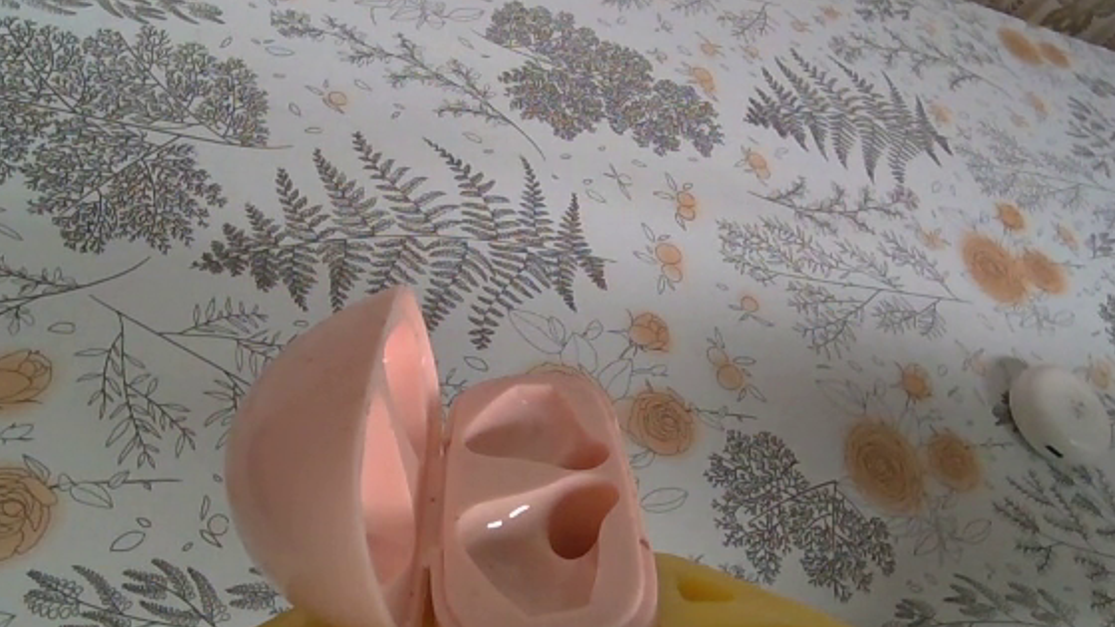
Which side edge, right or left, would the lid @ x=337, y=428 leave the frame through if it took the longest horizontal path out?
right

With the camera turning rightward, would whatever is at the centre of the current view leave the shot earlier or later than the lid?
later

